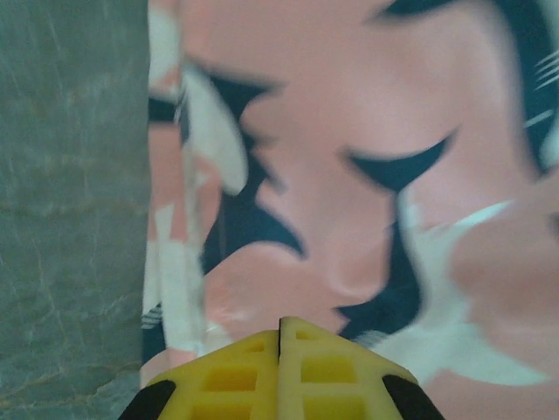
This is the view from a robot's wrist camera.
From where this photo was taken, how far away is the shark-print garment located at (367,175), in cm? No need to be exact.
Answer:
15cm
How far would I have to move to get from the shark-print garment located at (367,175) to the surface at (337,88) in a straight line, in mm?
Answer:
39mm
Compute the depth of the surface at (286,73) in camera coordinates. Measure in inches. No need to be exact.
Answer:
6in
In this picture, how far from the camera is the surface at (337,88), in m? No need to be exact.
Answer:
0.14m
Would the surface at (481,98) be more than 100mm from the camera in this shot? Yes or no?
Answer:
yes
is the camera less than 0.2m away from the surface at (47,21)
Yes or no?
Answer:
yes
